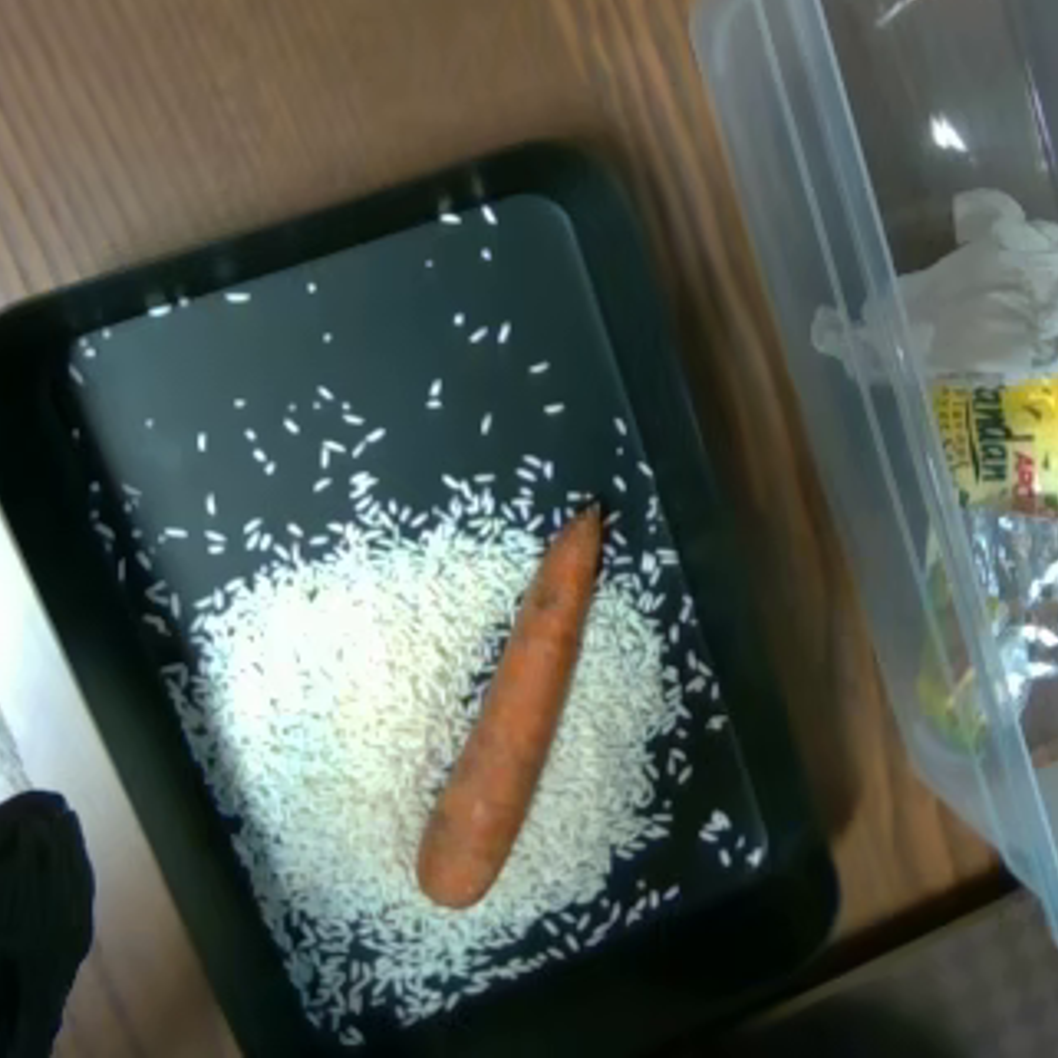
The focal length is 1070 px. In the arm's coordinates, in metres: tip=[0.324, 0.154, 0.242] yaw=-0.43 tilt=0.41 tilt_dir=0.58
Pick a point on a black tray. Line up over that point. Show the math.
Black tray: pixel (126, 364)
Spot straight below the gripper: (399, 484)
Offset right in the image: about -0.080 m
Offset up in the image: about 0.037 m
Image right, in the arm's axes = (cos(yaw), sin(yaw)) = (cos(-0.43), sin(-0.43)) = (0.909, -0.417)
Image up, in the arm's axes = (-sin(yaw), cos(yaw)) = (0.417, 0.909)
Move = offset right * image right + offset up * image up = -0.080 * (0.909, -0.417) + 0.037 * (0.417, 0.909) = (-0.057, 0.067) m
Goal = tip + move = (0.324, 0.154) + (-0.057, 0.067) = (0.267, 0.221) m
Distance to move = sqrt((-0.057)^2 + 0.067^2) = 0.088 m
Already lined up (within 0.02 m)? 0.088 >= 0.02, so no
